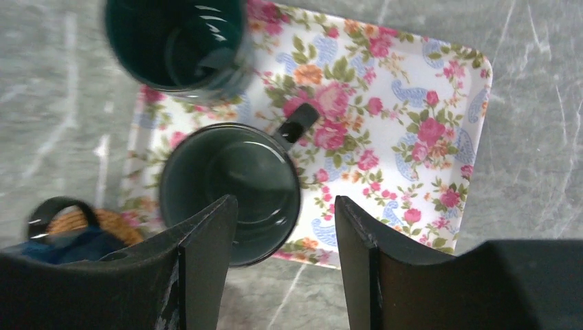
Is the spot at pixel x=90, y=124 more distant from the camera than 0.1 meters? Yes or no?
Answer: yes
Depth to the spot at pixel x=491, y=59, please. Round it.
Answer: 0.28 meters
Find the distance between the spot at pixel x=569, y=107 and the camera. Round it.
Answer: 0.28 meters
Tell me by how much the spot at pixel x=316, y=69 is farther from the camera than the spot at pixel x=525, y=264. Round it.
Answer: 0.24 meters
Between the spot at pixel x=491, y=59 and the spot at pixel x=493, y=47, how far is it? Round it.
Answer: 0.01 meters
Roughly how far is the spot at pixel x=90, y=124 from the spot at pixel x=525, y=264 in the actual scene? Round it.
Answer: 0.32 meters
